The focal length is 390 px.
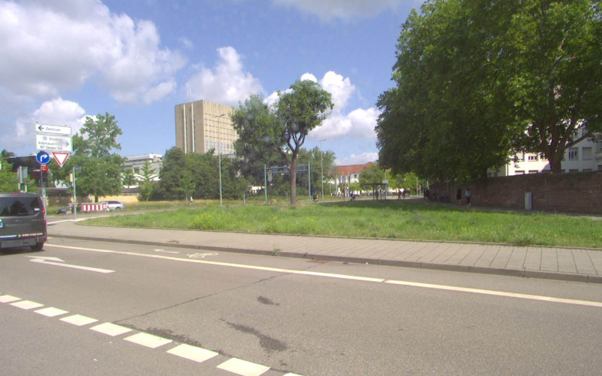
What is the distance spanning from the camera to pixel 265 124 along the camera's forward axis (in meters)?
31.9

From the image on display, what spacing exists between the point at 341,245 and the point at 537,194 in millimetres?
20529

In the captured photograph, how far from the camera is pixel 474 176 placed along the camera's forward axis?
33.3 m

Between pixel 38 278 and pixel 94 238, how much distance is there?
28.3 feet

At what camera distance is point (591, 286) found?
6762mm

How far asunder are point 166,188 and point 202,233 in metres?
64.4

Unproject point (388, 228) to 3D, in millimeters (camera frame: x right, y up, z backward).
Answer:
(3361, -1510, -14840)

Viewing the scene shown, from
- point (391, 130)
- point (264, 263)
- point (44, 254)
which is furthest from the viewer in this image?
point (391, 130)

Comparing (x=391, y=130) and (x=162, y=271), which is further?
(x=391, y=130)

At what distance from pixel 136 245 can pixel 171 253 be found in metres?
2.93

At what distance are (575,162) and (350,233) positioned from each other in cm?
6807

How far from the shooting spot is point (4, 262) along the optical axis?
9691mm

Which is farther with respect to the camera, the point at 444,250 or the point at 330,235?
the point at 330,235

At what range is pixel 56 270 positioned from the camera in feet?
27.9

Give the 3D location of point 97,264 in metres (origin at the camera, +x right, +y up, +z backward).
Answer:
(-4.97, -1.79, -9.38)

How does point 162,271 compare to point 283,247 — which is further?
point 283,247

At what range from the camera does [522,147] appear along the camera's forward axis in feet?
102

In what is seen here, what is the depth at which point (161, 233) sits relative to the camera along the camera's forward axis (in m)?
15.8

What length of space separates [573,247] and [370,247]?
4976mm

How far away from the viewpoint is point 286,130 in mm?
34312

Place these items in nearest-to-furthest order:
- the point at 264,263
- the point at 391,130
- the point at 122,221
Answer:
the point at 264,263, the point at 122,221, the point at 391,130

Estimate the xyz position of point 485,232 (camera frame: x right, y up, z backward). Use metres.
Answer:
(6.14, -1.42, -12.91)

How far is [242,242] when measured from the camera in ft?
41.1
